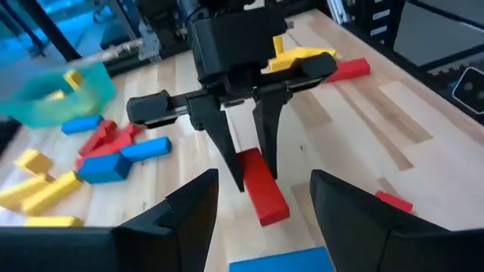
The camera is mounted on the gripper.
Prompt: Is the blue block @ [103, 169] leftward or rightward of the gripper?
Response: Confirmed: left.

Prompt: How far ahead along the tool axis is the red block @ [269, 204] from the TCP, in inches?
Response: Something like 2.5 inches.

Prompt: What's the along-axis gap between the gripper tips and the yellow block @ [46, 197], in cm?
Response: Around 19.4 centimetres to go.

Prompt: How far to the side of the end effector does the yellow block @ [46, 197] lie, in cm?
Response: Approximately 28.9 centimetres to the left.

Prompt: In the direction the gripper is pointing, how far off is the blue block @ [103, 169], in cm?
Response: 20.2 centimetres along the approach axis.

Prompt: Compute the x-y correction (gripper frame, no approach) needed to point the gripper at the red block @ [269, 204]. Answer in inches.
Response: To line the gripper up with the red block @ [269, 204] in its own frame, it should move 0.4 inches to the right and 2.3 inches down.

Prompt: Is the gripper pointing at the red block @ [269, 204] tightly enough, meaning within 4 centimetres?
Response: No

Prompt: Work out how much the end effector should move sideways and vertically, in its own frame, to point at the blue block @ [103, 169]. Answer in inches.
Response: It's 8.0 inches to the left and 3.9 inches down.

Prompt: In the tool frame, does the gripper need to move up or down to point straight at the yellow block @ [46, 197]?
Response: It's down.

